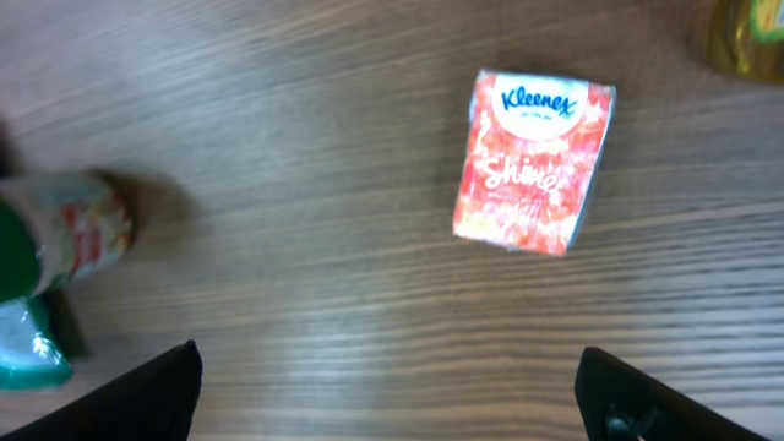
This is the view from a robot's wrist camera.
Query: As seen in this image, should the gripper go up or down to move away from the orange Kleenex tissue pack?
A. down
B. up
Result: A
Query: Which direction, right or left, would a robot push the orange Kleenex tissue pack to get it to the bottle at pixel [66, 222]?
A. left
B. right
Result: A
